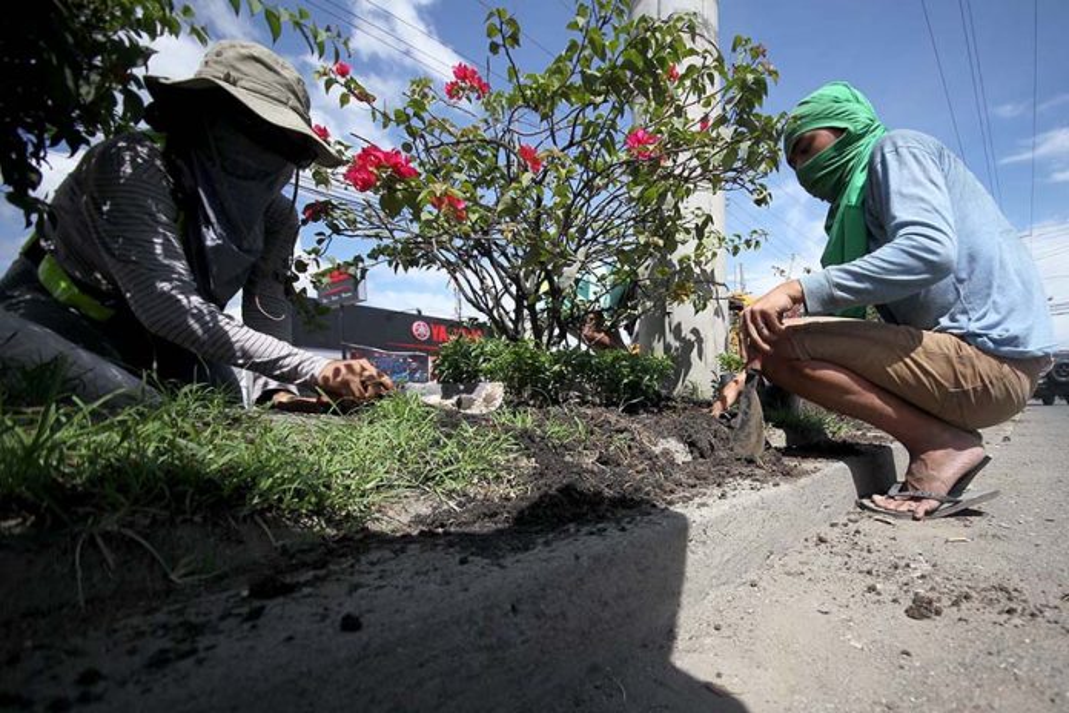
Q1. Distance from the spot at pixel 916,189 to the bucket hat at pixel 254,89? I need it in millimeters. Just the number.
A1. 1154

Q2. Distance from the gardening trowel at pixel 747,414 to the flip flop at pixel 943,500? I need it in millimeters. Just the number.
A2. 384

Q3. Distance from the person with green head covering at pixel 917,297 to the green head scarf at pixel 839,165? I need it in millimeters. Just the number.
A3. 313

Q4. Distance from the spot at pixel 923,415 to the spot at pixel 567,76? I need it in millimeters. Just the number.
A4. 1042

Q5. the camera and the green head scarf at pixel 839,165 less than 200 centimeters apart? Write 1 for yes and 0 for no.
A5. 1

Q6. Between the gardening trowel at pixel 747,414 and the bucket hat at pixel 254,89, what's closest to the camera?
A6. bucket hat

